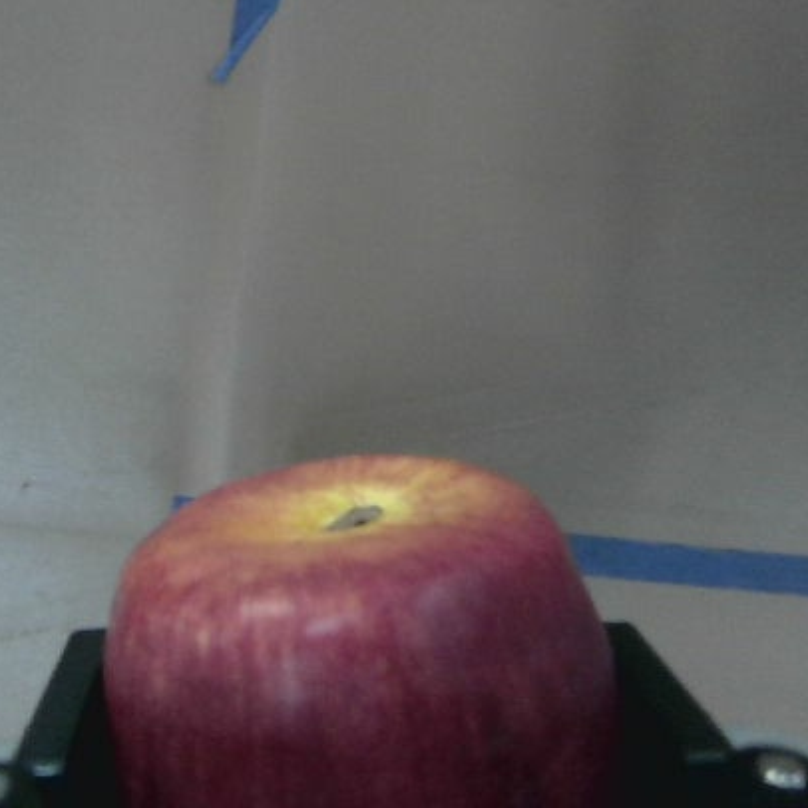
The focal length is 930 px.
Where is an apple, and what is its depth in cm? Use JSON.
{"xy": [351, 629], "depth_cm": 12.0}
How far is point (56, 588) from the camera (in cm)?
21.2
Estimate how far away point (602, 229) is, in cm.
21.2
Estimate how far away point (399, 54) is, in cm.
20.6
